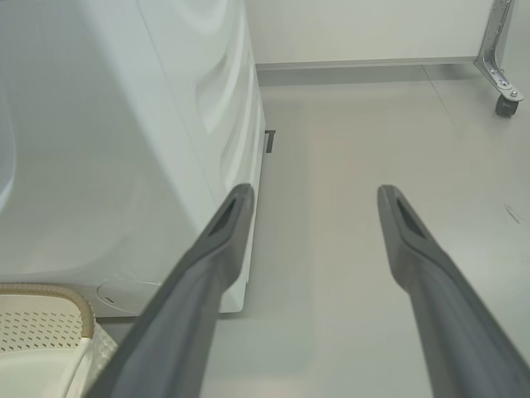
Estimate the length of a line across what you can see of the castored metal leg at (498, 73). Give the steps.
Actual size ≈ 24.4 cm
Endpoints: (490, 13), (504, 115)
Size in the image = √((504 - 490)² + (115 - 13)²) = 103 px
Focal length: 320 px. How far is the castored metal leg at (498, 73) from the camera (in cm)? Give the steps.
Distance = focal length · actual size / size in the image = 320 · 24.4 / 103 = 75.8 cm
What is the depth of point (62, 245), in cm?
28.8
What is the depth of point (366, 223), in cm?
53.6
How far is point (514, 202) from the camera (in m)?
0.550
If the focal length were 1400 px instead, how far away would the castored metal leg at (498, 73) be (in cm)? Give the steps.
Distance = focal length · actual size / size in the image = 1400 · 24.4 / 103 = 331.7 cm
